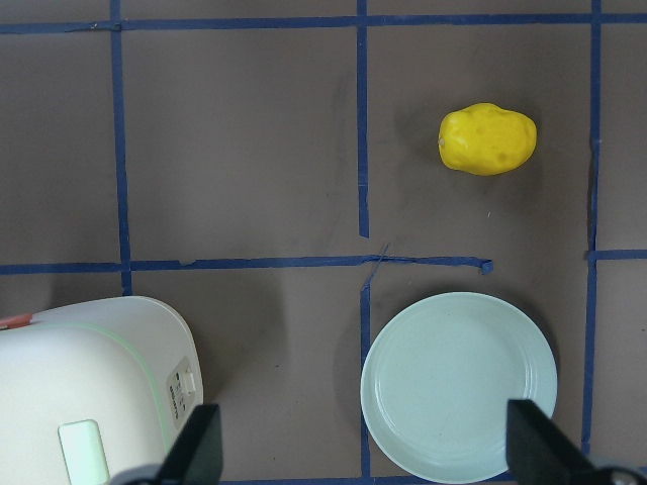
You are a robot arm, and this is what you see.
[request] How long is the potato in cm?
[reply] 9.2 centimetres
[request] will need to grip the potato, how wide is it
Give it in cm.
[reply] 6.5 centimetres
